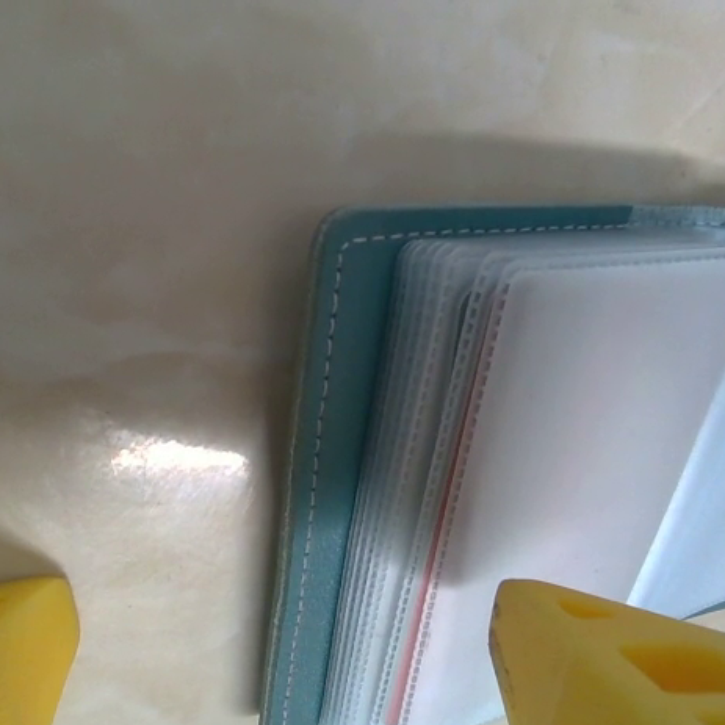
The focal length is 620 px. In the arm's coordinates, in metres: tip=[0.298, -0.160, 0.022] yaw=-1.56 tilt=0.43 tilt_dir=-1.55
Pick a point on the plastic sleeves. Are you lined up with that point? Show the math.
Plastic sleeves: at (598, 407)
Going straight down, the gripper lands at: (269, 588)
Gap right in the image: about 0.047 m
Gap up in the image: about 0.028 m
Image right, in the arm's axes = (cos(yaw), sin(yaw)) = (cos(-1.56), sin(-1.56)) = (0.011, -1.000)
Image up, in the arm's axes = (-sin(yaw), cos(yaw)) = (1.000, 0.011)
Move = gap right * image right + gap up * image up = 0.047 * (0.011, -1.000) + 0.028 * (1.000, 0.011) = (0.029, -0.047) m
New position = tip + move = (0.298, -0.160) + (0.029, -0.047) = (0.327, -0.207) m
Length of the move = sqrt(0.029^2 + (-0.047)^2) = 0.055 m
Lined up (within 0.02 m)? 0.055 >= 0.02, so no
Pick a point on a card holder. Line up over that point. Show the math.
Card holder: at (324, 470)
Going straight down, the gripper lands at: (269, 588)
Gap right in the image: about 0.008 m
Gap up in the image: about 0.021 m
Image right, in the arm's axes = (cos(yaw), sin(yaw)) = (cos(-1.56), sin(-1.56)) = (0.011, -1.000)
Image up, in the arm's axes = (-sin(yaw), cos(yaw)) = (1.000, 0.011)
Move = gap right * image right + gap up * image up = 0.008 * (0.011, -1.000) + 0.021 * (1.000, 0.011) = (0.021, -0.008) m
New position = tip + move = (0.298, -0.160) + (0.021, -0.008) = (0.319, -0.168) m
Length of the move = sqrt(0.021^2 + (-0.008)^2) = 0.022 m
Already lined up (within 0.02 m)? 0.022 >= 0.02, so no
